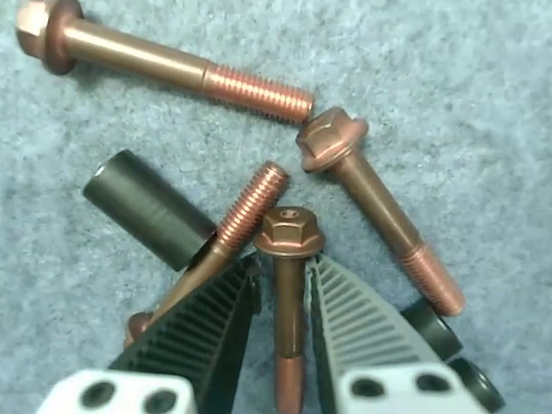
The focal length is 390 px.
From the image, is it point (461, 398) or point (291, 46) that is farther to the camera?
point (291, 46)

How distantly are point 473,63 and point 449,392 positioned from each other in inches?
3.34

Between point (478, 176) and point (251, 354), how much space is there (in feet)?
0.302

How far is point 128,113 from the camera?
0.113 meters

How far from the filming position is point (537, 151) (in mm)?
113

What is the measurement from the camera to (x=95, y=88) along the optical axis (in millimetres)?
111

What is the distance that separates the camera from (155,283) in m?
0.126

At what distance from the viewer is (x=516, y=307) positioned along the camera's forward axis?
126 millimetres

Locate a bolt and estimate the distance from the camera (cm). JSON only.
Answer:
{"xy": [291, 231], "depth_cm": 10.5}

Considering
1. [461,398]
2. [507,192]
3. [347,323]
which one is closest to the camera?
[461,398]

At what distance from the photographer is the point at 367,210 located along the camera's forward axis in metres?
0.110

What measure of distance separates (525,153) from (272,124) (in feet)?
0.242

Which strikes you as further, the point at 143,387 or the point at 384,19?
the point at 384,19

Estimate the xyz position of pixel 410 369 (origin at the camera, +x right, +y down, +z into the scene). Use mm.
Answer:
(26, 32, 76)

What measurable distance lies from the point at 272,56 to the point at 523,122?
0.073 metres

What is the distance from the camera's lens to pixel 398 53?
10.7 cm

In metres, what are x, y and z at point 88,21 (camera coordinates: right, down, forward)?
(-0.047, -0.046, 0.098)

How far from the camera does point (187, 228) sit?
0.107 m
